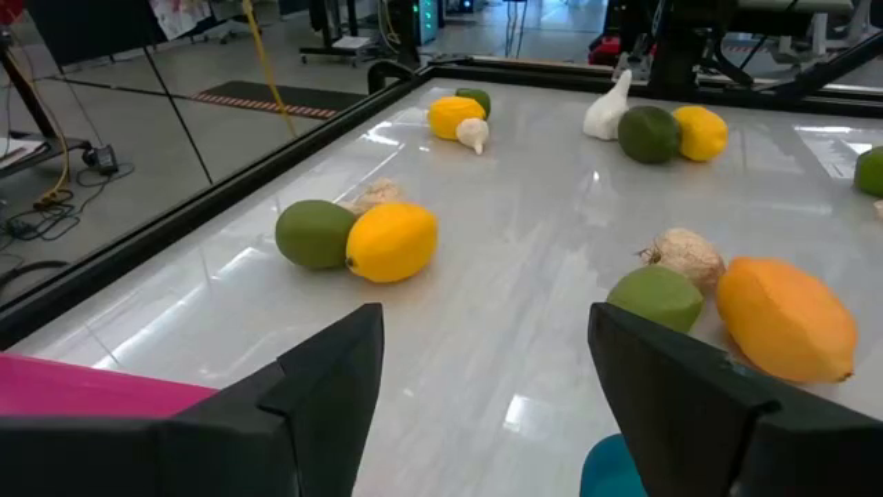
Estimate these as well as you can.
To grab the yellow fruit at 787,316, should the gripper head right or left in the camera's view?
right
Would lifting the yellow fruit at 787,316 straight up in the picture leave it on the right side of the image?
yes
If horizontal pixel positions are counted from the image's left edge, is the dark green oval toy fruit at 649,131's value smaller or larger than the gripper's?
larger
